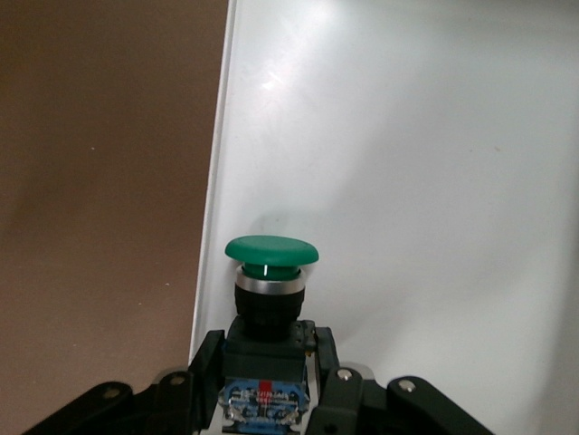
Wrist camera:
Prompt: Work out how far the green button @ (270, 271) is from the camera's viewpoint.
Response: 5 in

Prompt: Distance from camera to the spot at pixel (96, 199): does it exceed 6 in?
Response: Yes

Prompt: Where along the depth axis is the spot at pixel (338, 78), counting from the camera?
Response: 6 in

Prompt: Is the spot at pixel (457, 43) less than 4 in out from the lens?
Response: No

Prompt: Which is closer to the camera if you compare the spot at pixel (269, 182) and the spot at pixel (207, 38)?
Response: The spot at pixel (269, 182)

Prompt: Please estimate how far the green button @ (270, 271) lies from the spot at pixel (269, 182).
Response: 2 in

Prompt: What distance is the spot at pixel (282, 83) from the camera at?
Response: 6 in

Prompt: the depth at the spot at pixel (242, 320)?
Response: 6 in

